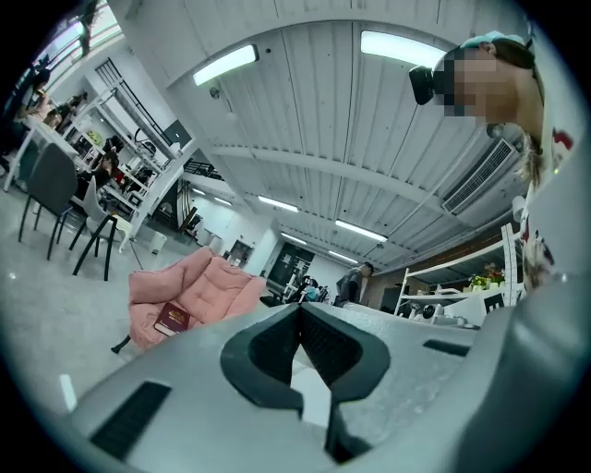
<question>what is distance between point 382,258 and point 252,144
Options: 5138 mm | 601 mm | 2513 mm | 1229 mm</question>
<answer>5138 mm</answer>
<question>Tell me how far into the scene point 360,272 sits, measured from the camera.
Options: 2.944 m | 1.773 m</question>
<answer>1.773 m</answer>
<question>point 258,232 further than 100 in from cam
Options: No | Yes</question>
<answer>Yes</answer>
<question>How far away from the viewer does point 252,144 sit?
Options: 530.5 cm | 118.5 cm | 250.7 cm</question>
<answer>250.7 cm</answer>
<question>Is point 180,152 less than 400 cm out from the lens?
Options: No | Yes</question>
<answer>Yes</answer>
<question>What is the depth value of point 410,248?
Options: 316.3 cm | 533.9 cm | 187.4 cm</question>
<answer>316.3 cm</answer>
